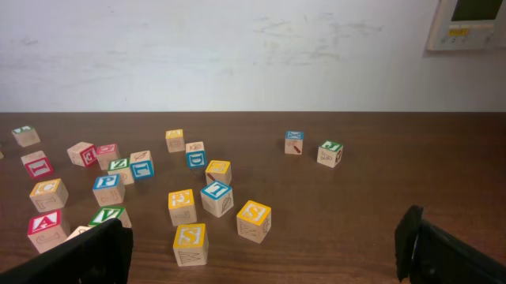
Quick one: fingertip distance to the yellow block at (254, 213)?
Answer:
20.4 centimetres
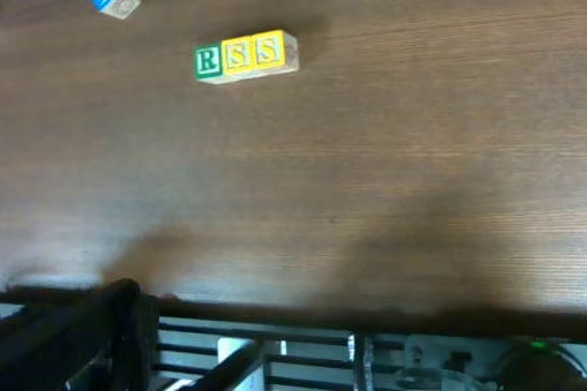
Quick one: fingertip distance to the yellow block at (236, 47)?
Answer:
33.3 centimetres
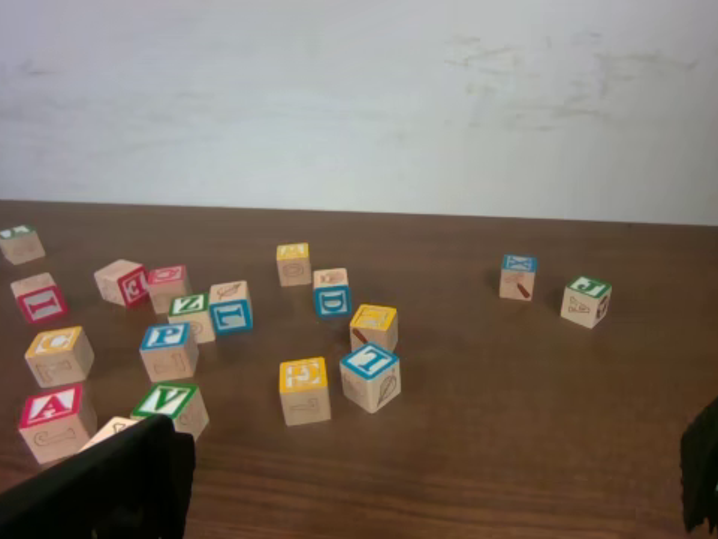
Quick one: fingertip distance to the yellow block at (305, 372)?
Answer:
25.1 centimetres
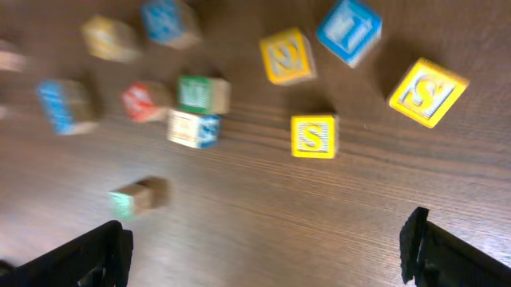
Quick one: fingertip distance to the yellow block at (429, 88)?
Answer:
14.4 centimetres
